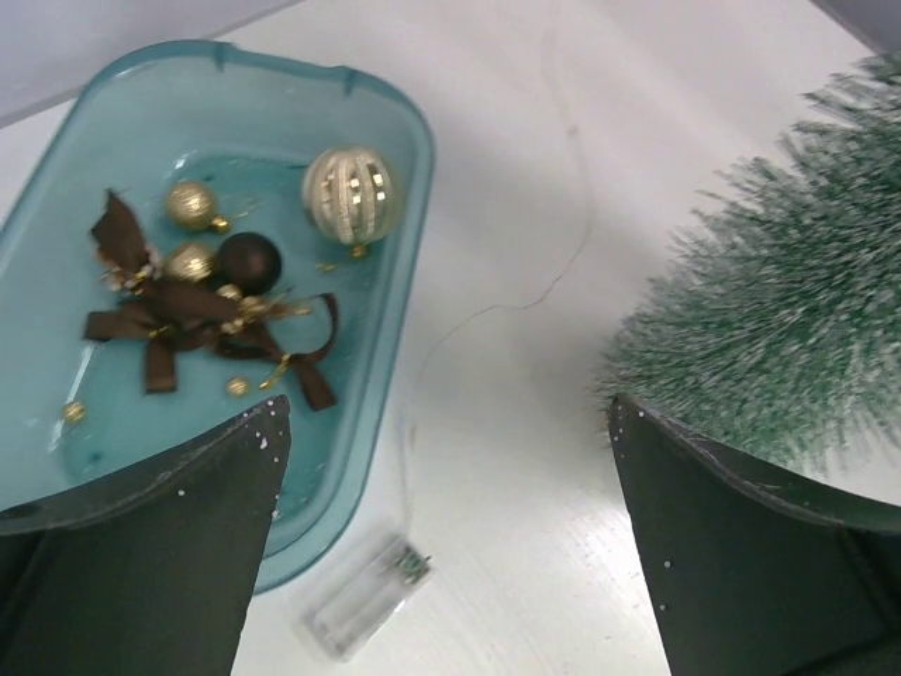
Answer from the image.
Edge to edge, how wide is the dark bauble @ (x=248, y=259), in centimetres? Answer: 4.6 cm
